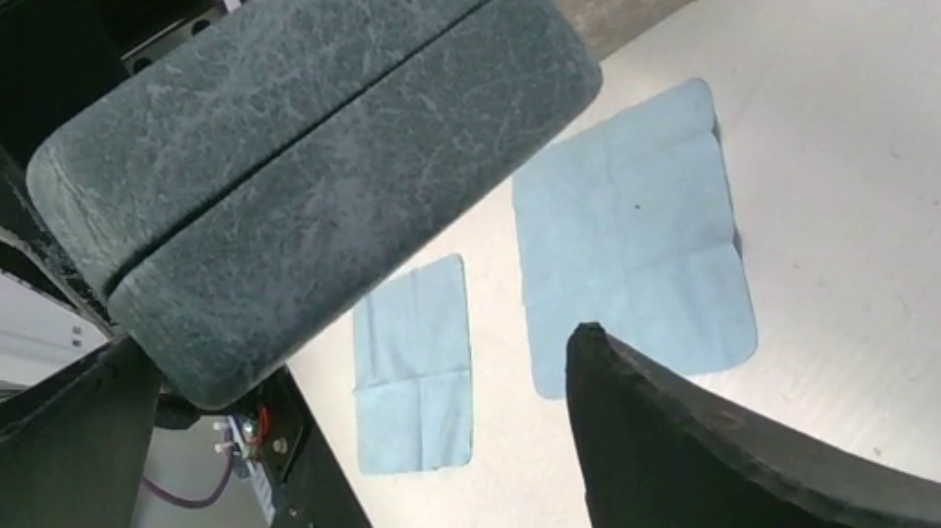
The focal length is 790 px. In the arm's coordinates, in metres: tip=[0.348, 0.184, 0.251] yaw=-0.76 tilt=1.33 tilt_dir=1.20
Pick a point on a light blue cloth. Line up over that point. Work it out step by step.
Light blue cloth: pixel (621, 199)
Going straight down, the gripper lands at: (933, 386)
Offset right in the image ≈ -0.126 m
Offset up in the image ≈ 0.102 m
Image right, in the arm's axes = (cos(yaw), sin(yaw)) = (cos(-0.76), sin(-0.76)) = (0.725, -0.689)
Image up, in the arm's axes = (-sin(yaw), cos(yaw)) = (0.689, 0.725)
Move = offset right * image right + offset up * image up = -0.126 * (0.725, -0.689) + 0.102 * (0.689, 0.725) = (-0.021, 0.161) m
Goal = tip + move = (0.348, 0.184) + (-0.021, 0.161) = (0.327, 0.345) m
Length of the move = sqrt((-0.021)^2 + 0.161^2) = 0.162 m
Lined up already (within 0.02 m)? 0.162 >= 0.02, so no
